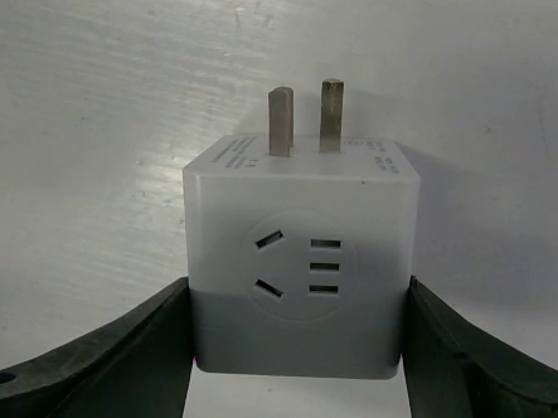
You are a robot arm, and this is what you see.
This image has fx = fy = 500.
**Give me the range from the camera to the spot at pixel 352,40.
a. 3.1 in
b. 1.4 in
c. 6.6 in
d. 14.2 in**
c.

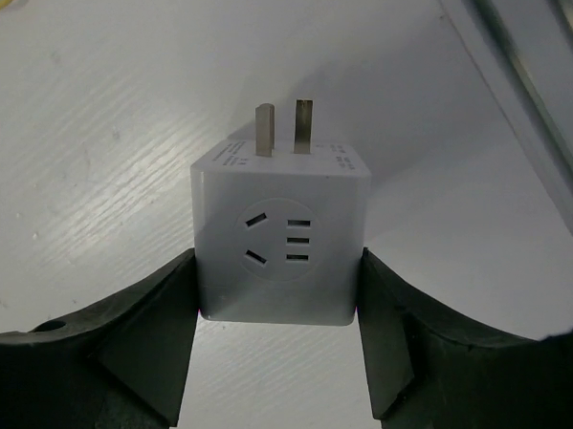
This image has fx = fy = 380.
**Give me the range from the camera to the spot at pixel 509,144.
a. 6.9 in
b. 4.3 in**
a.

